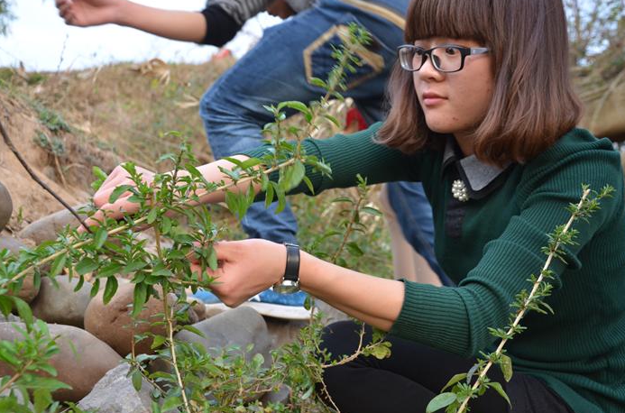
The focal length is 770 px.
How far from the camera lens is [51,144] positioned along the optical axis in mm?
3934

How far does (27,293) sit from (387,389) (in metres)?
1.15

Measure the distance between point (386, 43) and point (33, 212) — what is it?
170 cm

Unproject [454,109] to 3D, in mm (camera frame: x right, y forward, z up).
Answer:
(381, 2066, 260)

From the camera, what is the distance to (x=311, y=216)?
468cm

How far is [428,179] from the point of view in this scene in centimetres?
246

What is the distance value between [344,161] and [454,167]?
33 centimetres

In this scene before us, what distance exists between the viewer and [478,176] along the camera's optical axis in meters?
2.19

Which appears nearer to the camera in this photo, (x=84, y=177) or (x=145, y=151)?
(x=84, y=177)

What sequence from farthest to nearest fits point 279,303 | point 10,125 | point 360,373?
point 10,125
point 279,303
point 360,373

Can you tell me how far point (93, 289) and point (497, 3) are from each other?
1277 mm

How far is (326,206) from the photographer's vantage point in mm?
4927

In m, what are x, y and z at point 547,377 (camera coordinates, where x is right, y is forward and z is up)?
(0.64, 2.10, -0.46)

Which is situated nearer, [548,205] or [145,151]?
[548,205]

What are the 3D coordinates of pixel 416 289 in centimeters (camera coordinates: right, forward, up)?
(23, 174, -19)

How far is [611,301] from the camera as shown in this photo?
2.05 metres

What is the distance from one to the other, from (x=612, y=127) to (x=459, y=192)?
5354mm

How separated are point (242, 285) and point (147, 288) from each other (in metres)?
0.20

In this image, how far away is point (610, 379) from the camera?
6.86 ft

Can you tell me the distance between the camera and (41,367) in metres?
1.09

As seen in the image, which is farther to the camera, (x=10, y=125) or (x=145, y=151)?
(x=145, y=151)

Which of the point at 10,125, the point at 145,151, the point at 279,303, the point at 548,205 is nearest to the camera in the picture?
the point at 548,205

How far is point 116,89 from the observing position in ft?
22.2
